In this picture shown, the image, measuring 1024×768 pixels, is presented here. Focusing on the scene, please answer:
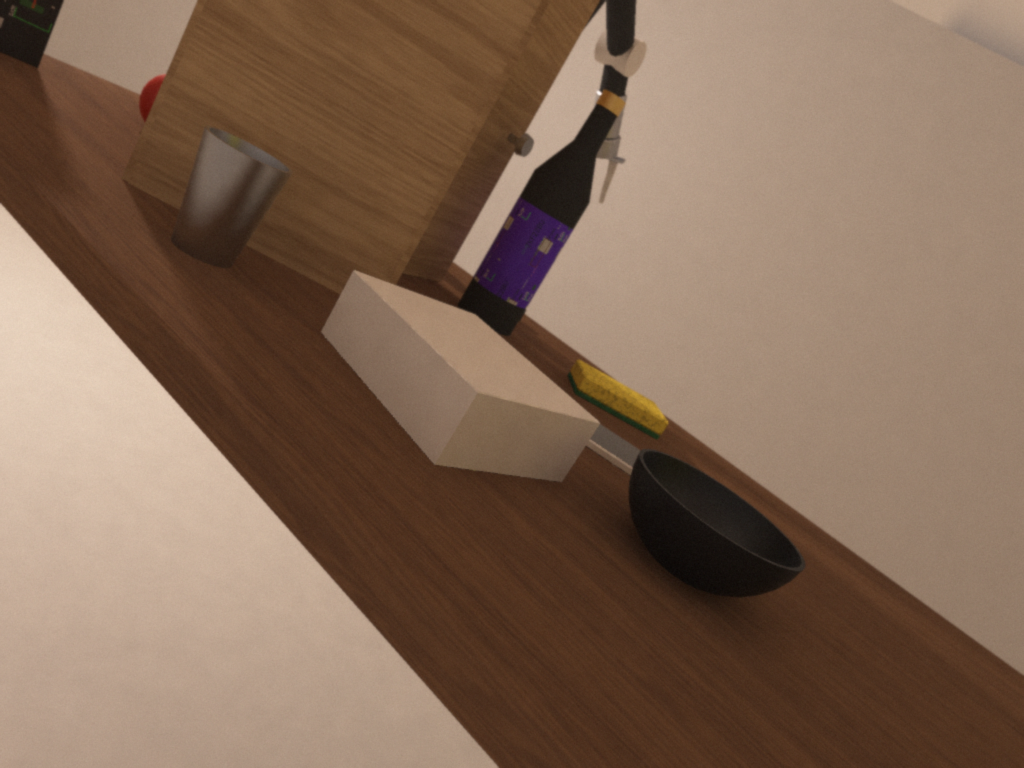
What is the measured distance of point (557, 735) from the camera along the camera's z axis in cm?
28.5

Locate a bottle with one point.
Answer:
[539, 225]

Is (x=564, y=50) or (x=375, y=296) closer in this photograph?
(x=375, y=296)

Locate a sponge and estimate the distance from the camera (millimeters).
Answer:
[617,399], 830 millimeters

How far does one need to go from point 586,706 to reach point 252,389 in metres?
0.237

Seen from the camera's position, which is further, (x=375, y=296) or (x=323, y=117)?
(x=323, y=117)

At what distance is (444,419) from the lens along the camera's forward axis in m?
0.447

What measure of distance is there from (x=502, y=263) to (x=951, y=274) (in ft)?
10.127

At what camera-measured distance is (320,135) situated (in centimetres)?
62.3

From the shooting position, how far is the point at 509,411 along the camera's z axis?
460mm

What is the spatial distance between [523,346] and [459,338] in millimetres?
389

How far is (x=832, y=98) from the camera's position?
3.322 metres

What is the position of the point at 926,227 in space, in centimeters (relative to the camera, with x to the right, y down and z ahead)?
(182.1, -68.7, 326.2)

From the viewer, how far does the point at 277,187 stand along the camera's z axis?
0.544 meters

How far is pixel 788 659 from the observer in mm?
478

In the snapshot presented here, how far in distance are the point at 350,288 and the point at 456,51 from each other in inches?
9.11

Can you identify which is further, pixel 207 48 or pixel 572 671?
pixel 207 48

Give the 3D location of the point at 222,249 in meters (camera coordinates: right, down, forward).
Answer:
(-0.213, -0.099, 0.546)

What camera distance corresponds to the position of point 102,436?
182.9 centimetres
